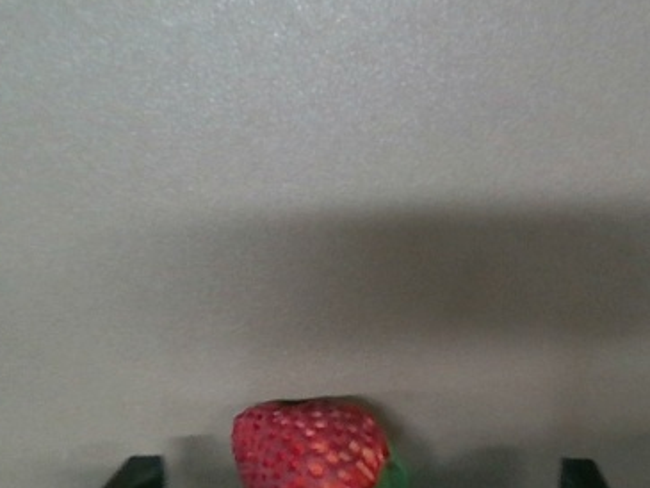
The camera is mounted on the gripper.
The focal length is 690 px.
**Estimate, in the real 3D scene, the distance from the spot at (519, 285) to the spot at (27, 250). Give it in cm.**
That's roughly 10.9 cm.

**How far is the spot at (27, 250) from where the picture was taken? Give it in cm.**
Around 16.2 cm.

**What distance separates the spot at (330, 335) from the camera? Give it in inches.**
Roughly 6.1 in from the viewpoint.

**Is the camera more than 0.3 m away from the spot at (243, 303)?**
No

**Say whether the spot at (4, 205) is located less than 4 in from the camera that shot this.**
No

